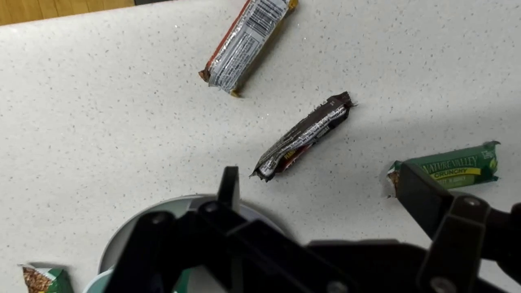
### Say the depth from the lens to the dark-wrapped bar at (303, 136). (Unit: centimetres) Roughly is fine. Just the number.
32

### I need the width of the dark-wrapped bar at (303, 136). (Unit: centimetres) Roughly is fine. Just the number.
3

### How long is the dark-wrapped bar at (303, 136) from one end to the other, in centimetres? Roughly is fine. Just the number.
13

